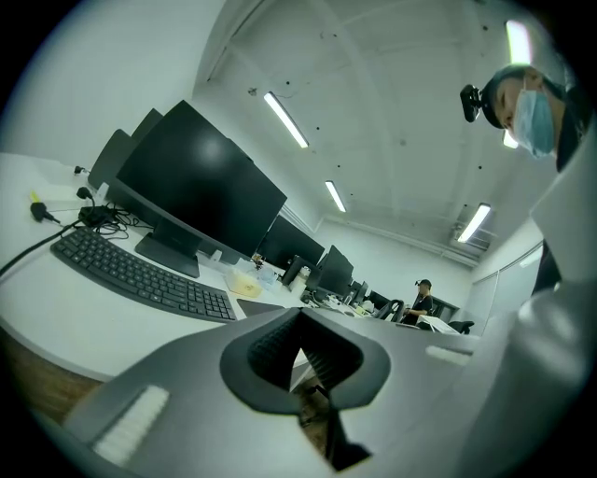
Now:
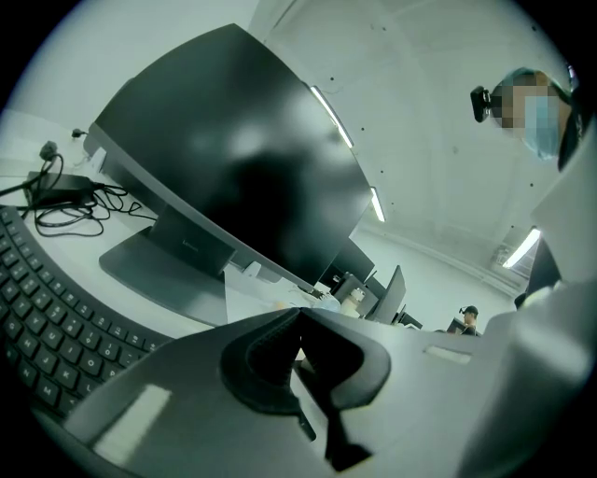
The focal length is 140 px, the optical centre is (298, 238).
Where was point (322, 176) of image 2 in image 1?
[244, 194]
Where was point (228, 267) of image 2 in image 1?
[199, 254]
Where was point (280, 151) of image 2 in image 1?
[218, 186]
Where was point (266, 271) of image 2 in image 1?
[226, 255]
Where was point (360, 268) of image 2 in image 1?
[311, 252]
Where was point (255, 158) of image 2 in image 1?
[206, 192]
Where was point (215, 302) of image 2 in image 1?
[194, 269]
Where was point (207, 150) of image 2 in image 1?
[183, 192]
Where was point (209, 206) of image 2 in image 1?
[187, 218]
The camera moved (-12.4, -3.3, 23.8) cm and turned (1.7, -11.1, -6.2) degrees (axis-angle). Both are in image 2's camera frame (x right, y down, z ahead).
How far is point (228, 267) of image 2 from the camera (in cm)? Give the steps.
Match in image 1: (199, 254)
Lens distortion: too large to triangulate
Estimated depth: about 38.7 cm
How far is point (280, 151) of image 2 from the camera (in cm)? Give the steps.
Match in image 1: (218, 186)
Lens distortion: too large to triangulate
Estimated depth: about 20.3 cm
